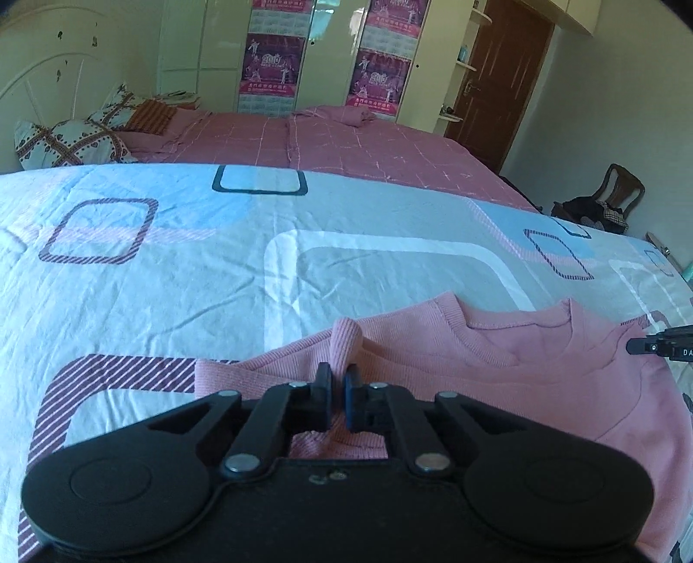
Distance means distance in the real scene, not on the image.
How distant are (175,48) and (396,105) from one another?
1603mm

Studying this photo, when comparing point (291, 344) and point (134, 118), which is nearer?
point (291, 344)

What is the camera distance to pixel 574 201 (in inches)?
70.96

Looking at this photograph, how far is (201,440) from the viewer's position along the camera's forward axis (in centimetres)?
6.5

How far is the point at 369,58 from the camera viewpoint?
1.74m

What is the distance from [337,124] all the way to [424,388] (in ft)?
4.79

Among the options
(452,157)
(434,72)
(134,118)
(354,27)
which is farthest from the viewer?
(434,72)

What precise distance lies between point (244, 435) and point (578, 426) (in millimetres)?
232

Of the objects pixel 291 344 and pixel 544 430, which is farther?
pixel 291 344

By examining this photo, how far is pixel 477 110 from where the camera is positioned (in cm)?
249.8

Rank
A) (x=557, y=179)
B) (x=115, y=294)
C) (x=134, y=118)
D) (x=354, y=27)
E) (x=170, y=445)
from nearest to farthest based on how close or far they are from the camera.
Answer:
(x=170, y=445)
(x=115, y=294)
(x=134, y=118)
(x=354, y=27)
(x=557, y=179)

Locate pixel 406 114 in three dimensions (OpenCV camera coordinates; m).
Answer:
(0.496, -1.317, 2.074)

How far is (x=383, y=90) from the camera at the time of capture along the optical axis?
192.0 cm

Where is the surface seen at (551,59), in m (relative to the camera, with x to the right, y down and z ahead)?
(2.135, -2.358, 2.038)

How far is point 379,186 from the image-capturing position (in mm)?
389

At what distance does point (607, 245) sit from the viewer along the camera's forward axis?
490 mm

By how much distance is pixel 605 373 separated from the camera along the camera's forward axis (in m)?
0.22

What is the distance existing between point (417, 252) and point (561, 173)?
117.78 inches

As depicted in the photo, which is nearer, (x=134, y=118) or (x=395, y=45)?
(x=134, y=118)

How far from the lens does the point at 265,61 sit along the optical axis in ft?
5.42

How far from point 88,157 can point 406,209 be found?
35.77 inches

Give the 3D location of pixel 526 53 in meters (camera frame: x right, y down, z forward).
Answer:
(1.813, -2.320, 2.051)

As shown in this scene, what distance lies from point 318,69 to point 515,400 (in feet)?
7.30
